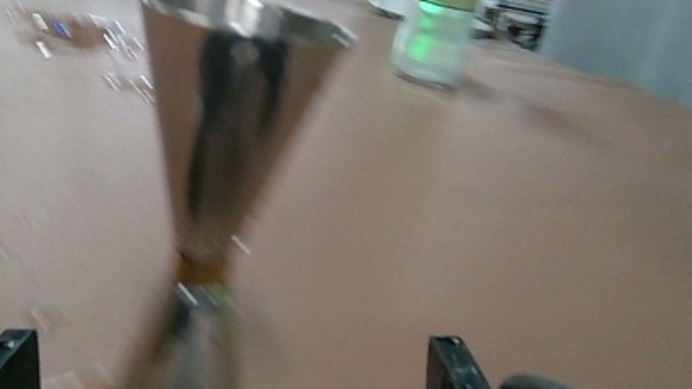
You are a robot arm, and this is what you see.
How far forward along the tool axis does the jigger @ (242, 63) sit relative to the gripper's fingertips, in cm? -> 3 cm.
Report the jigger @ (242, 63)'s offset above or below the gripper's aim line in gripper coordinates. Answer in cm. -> 8 cm up.
